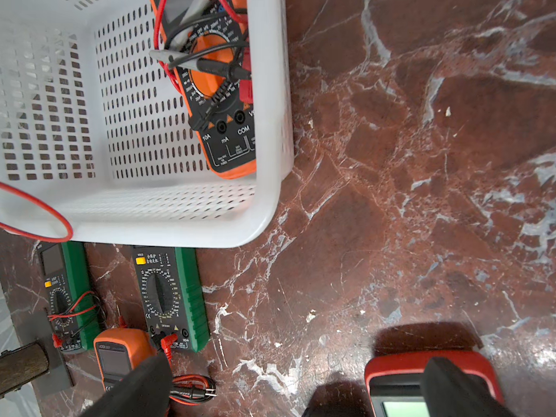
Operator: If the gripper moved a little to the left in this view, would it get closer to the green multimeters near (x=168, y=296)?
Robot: yes
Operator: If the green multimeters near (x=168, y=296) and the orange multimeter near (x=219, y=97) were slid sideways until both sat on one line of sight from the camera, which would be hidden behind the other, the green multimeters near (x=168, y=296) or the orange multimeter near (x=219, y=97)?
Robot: the green multimeters
